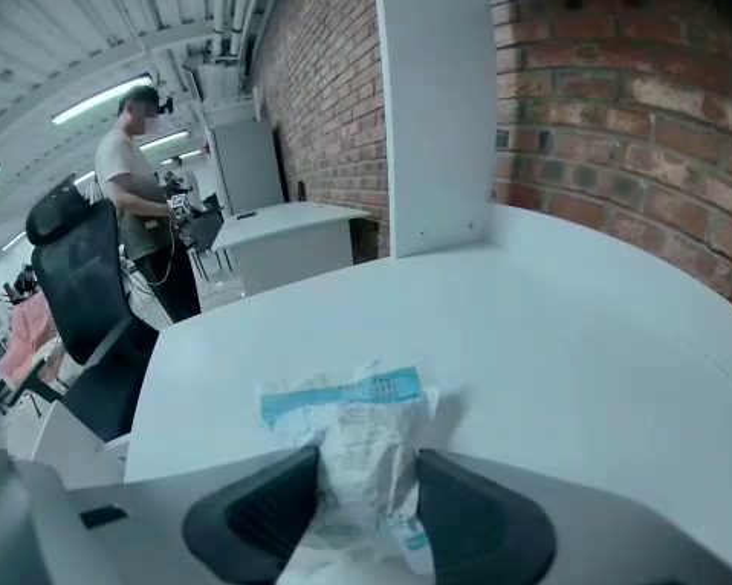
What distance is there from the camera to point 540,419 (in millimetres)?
115

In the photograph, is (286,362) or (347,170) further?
(347,170)

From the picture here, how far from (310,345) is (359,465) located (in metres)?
0.13

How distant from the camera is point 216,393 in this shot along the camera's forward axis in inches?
6.05

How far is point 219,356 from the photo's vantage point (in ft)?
0.64

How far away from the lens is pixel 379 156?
2.720 feet

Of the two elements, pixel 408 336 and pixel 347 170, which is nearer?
pixel 408 336

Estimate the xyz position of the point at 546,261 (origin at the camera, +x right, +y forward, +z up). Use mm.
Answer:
(315, 352, 65)

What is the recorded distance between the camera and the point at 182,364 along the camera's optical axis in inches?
7.36

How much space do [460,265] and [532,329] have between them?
0.17 meters

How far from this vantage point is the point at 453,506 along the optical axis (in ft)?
0.18

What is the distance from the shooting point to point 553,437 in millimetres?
102

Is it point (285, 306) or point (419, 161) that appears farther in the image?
point (419, 161)

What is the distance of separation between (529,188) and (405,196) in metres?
0.29

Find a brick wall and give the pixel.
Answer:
(670,136)

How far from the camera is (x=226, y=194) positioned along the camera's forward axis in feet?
6.09

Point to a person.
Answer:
(133, 168)

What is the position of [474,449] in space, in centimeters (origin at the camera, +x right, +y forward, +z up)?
(6.3, 10.5, -8.7)
